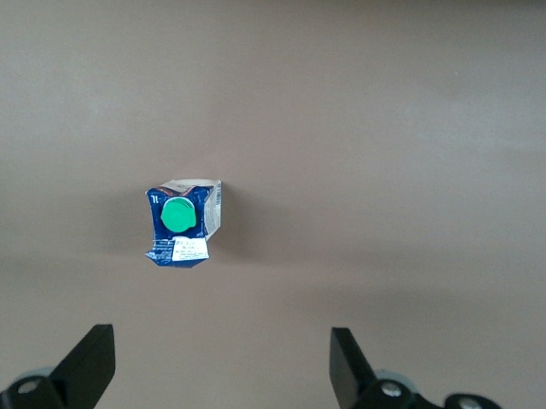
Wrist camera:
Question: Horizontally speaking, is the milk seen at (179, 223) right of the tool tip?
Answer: No

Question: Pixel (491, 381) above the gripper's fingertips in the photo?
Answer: No

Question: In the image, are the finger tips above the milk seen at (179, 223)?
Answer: No

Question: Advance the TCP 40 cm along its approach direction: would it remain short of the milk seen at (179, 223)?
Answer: No

